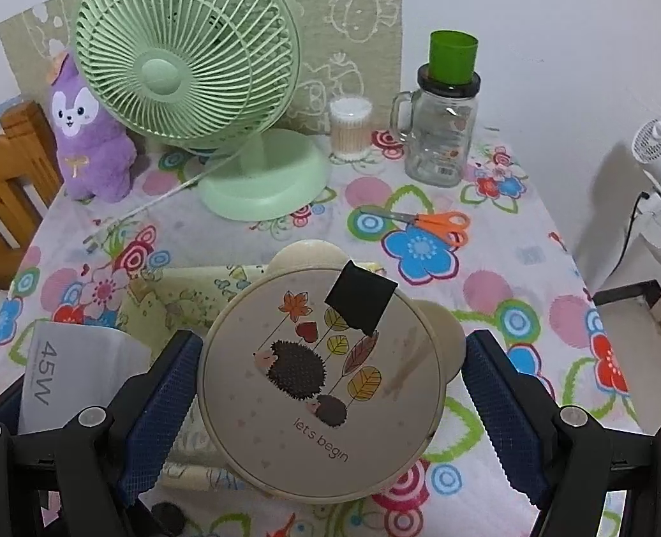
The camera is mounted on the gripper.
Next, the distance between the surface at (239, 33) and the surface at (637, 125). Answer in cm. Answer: Approximately 74.7cm.
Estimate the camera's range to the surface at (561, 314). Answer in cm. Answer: Approximately 35.2cm.
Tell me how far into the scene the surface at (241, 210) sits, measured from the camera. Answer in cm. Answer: Approximately 45.1cm.
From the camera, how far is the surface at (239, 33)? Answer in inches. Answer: Approximately 9.4in.
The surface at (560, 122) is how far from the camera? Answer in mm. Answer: Approximately 563mm.
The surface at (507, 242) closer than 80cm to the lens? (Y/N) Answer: Y.
